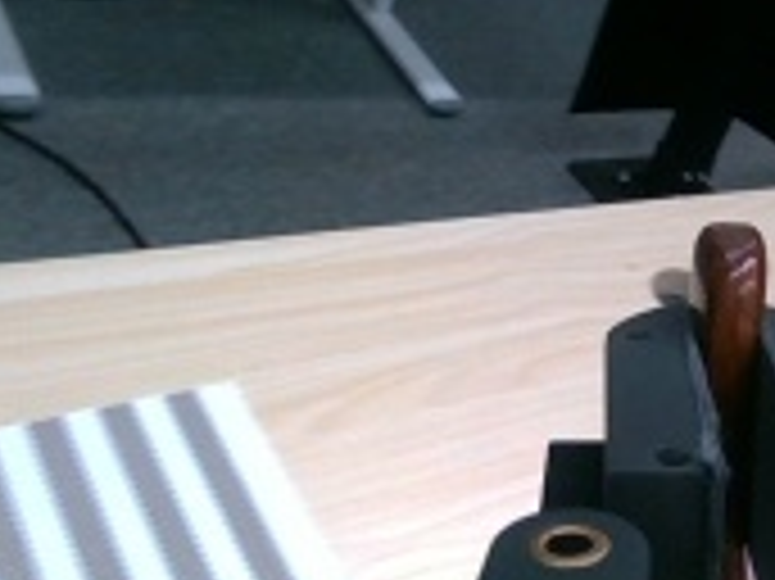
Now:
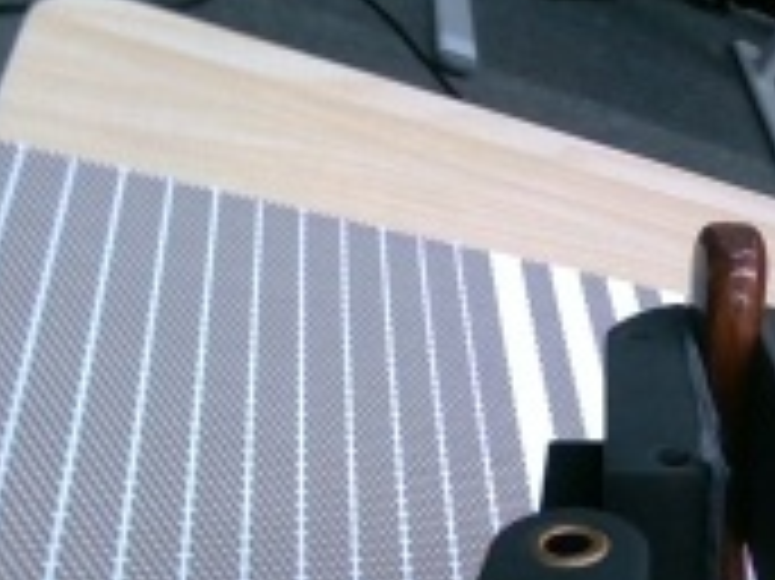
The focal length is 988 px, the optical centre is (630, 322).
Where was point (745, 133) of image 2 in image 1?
[375, 75]
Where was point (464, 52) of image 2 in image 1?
[22, 90]
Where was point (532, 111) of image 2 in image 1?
[125, 129]
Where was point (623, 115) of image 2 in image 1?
[233, 100]
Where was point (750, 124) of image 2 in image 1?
[377, 64]
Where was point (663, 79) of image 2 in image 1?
[269, 46]
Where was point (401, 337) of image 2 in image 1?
out of view
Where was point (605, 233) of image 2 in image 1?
out of view
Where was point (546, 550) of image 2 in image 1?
on the gripper
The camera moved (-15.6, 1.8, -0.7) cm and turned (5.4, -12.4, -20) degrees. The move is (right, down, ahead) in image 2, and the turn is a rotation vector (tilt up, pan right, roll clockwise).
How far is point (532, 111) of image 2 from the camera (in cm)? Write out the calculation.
In image 1: (125, 129)
Lens distortion: small
Without the rotation = (125, 129) rotated by (-5.4, 12.4, 20) degrees = (444, 122)
Parallax in x = 444 - 532 = -88 px
Pixels from centre = 444 - 630 = -186 px
Depth = (focal length * move right - pixels from centre * move ahead) / parallax = (988 * (-15.6) - (-186) * (-0.7)) / (-88) = (-15412.8 - 130.2) / (-88) = -15543 / (-88) = 176.6 cm
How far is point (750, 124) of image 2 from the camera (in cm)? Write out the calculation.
In image 1: (377, 64)
Lens distortion: small
Without the rotation = (377, 64) rotated by (-5.4, 12.4, 20) degrees = (677, 133)
Parallax in x = 677 - 750 = -73 px
Pixels from centre = 677 - 630 = 47 px
Depth = (focal length * move right - pixels from centre * move ahead) / parallax = (988 * (-15.6) - 47 * (-0.7)) / (-73) = (-15412.8 - (-32.9)) / (-73) = -15379.9 / (-73) = 210.7 cm
